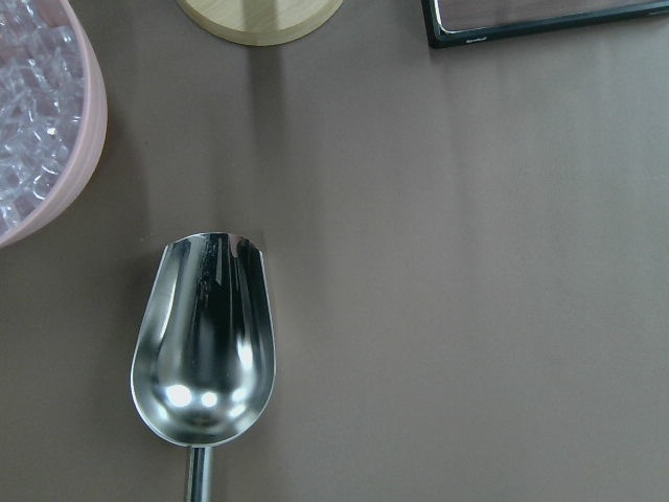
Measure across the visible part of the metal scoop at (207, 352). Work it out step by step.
Real span ~ 15.1 cm
Opposite edges: (186, 445), (234, 235)
Span in the image = sqrt((234 - 186)**2 + (445 - 235)**2) = 215 px
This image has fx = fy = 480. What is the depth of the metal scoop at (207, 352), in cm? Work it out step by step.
Depth = focal length * real span / span in the image = 480 * 15.1 / 215 = 33.7 cm
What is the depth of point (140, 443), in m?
0.373
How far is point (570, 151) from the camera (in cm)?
38.8
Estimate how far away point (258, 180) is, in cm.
37.7
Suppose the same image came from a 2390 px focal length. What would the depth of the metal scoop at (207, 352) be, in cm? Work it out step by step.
Depth = focal length * real span / span in the image = 2390 * 15.1 / 215 = 167.9 cm
